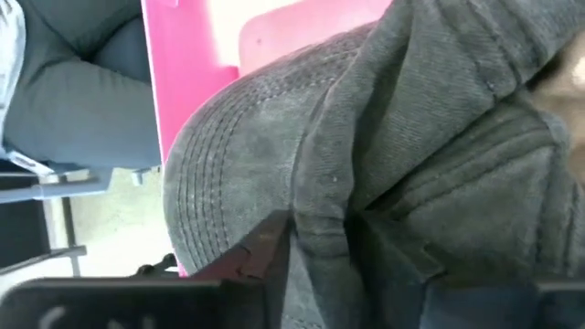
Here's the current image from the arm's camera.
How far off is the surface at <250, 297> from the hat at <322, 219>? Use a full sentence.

The actual distance between the hat at <322, 219> and the surface at <250, 297> is close to 1.8 in.

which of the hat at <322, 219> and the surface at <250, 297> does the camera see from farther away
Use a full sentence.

Of the hat at <322, 219> and the surface at <250, 297>, the camera is farther from the hat at <322, 219>.

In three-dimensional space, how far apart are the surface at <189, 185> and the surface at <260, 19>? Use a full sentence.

The real-world distance between the surface at <189, 185> and the surface at <260, 19> is approximately 5.2 in.

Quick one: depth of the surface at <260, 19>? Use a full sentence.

The distance from the camera to the surface at <260, 19> is 7.7 in.

